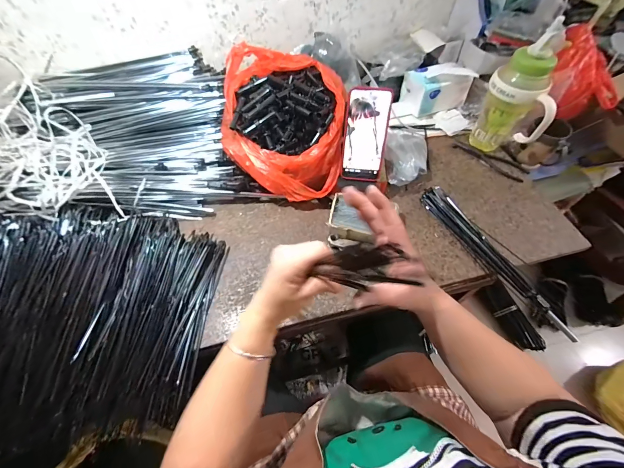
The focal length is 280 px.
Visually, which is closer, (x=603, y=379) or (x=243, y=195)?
(x=243, y=195)

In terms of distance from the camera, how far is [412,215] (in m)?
0.594

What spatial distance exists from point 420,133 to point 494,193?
23.2 centimetres

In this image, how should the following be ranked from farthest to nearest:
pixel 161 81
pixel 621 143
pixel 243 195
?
pixel 621 143 → pixel 161 81 → pixel 243 195

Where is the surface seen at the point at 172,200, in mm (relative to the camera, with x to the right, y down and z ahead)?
(-289, -69, 584)

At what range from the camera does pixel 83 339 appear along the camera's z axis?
427 mm

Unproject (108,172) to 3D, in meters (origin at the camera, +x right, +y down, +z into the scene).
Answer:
(-0.409, -0.124, 0.567)

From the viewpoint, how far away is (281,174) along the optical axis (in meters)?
0.548

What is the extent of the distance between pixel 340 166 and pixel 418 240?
0.217 metres

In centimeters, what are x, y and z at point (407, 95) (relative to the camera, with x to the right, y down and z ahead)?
(25.1, -36.4, 74.1)

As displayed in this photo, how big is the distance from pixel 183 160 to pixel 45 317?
36.4cm

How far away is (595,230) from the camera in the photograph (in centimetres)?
120.8

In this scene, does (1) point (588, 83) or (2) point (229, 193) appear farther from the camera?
(1) point (588, 83)

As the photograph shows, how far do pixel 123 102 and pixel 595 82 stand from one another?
112.0 centimetres

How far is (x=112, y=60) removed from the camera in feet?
2.188

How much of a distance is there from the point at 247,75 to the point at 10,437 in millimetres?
709

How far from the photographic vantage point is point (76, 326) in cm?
43.1

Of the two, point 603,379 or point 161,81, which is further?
point 603,379

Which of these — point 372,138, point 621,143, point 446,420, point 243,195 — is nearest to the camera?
point 446,420

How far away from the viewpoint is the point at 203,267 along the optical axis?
20.57 inches

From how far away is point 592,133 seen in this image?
31.36 inches

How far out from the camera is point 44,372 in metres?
0.405

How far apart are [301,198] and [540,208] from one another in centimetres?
50.8
